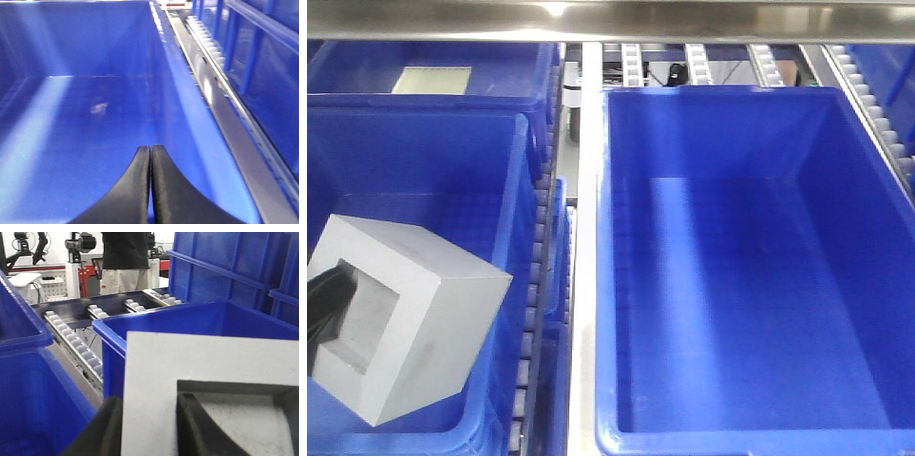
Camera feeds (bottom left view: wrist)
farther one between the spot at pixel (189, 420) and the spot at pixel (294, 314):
the spot at pixel (294, 314)
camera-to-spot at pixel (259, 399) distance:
13 cm
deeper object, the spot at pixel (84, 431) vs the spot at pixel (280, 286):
the spot at pixel (280, 286)
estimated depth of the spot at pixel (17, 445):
52 cm
